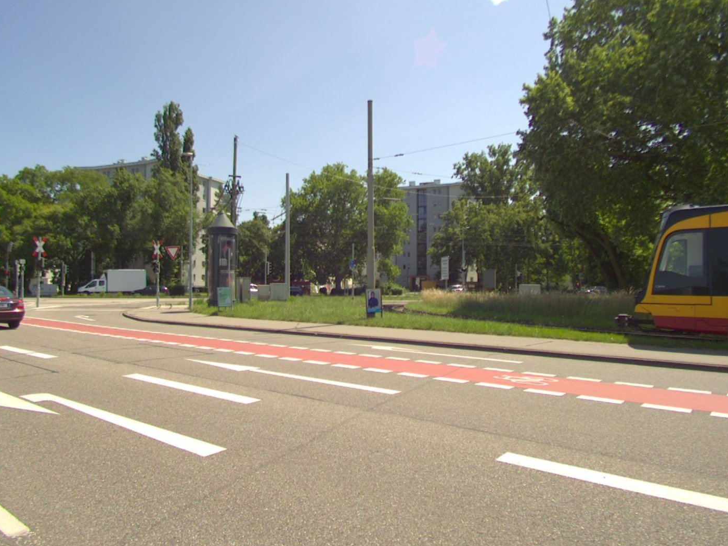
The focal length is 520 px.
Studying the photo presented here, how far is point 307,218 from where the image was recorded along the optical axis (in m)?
72.5

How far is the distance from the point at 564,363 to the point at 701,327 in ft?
15.0

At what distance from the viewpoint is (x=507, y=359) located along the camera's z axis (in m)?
11.0

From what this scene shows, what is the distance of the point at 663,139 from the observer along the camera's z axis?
89.3ft

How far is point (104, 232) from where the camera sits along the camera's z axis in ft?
201

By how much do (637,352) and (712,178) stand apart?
18.7 metres

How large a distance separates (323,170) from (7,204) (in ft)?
143

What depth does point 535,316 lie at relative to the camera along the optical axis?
2058 centimetres

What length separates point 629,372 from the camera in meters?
9.68

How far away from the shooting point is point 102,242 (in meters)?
65.7

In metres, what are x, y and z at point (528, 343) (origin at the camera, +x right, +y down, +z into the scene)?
(4.08, 1.72, 13.43)

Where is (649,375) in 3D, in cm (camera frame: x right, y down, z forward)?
(477, 168, 922)

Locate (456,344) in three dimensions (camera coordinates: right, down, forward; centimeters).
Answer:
(234, 177, 1356)

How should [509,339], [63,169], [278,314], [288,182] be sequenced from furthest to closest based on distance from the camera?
1. [63,169]
2. [288,182]
3. [278,314]
4. [509,339]

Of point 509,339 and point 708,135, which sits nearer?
point 509,339

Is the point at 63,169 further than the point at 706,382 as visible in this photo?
Yes

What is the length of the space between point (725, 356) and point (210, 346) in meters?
11.1

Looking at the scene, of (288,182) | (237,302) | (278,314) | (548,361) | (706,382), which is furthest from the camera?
(288,182)

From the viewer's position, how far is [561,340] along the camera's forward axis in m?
13.8

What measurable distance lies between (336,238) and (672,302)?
66.3 m

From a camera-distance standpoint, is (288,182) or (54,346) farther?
(288,182)

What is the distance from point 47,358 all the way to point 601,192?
25916mm

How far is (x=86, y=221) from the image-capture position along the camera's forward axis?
6232 cm
